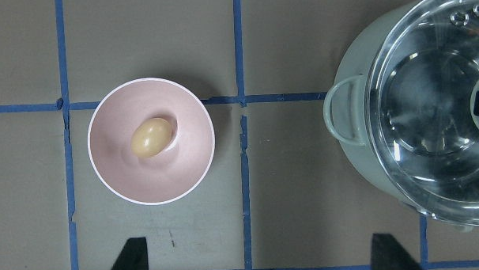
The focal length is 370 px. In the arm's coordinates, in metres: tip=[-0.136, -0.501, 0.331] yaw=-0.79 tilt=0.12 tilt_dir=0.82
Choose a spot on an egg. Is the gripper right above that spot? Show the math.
Egg: at (151, 136)
Spot straight below the gripper: (241, 157)
Error right in the image ≈ -0.113 m
Error up in the image ≈ 0.033 m
Image right, in the arm's axes = (cos(yaw), sin(yaw)) = (cos(-0.79), sin(-0.79)) = (0.704, -0.710)
Image up, in the arm's axes = (-sin(yaw), cos(yaw)) = (0.710, 0.704)
Move = error right × image right + error up × image up = -0.113 × (0.704, -0.710) + 0.033 × (0.710, 0.704) = (-0.056, 0.103) m
New position = tip + move = (-0.136, -0.501) + (-0.056, 0.103) = (-0.192, -0.398) m
Distance to move = √((-0.056)² + 0.103²) = 0.117 m
Lined up (within 0.02 m)? 0.117 ≥ 0.02, so no
